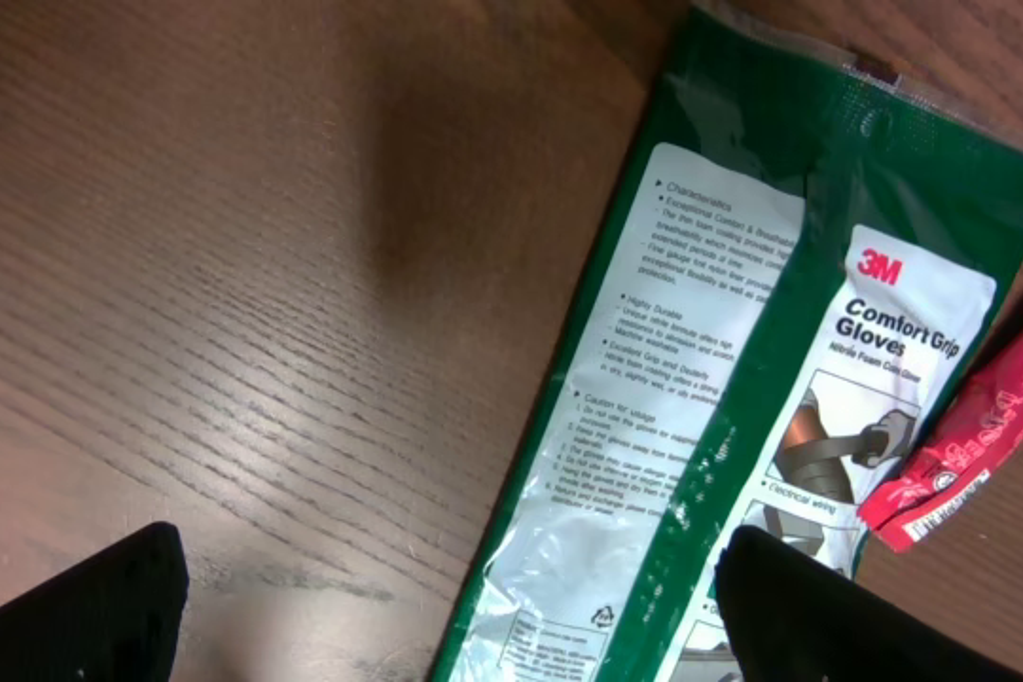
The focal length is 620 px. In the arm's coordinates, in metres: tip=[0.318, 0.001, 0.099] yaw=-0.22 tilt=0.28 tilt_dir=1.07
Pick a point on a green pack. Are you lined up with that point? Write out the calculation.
Green pack: pixel (825, 215)
Spot straight below the gripper: (418, 381)
Gap right in the image ≈ 0.124 m
Gap up in the image ≈ 0.055 m
Image right, in the arm's axes = (cos(yaw), sin(yaw)) = (cos(-0.22), sin(-0.22)) = (0.976, -0.218)
Image up, in the arm's axes = (-sin(yaw), cos(yaw)) = (0.218, 0.976)
Move = gap right × image right + gap up × image up = 0.124 × (0.976, -0.218) + 0.055 × (0.218, 0.976) = (0.133, 0.027) m
New position = tip + move = (0.318, 0.001) + (0.133, 0.027) = (0.451, 0.028) m
Length of the move = √(0.133² + 0.027²) = 0.136 m
Lined up (within 0.02 m)? 0.136 ≥ 0.02, so no
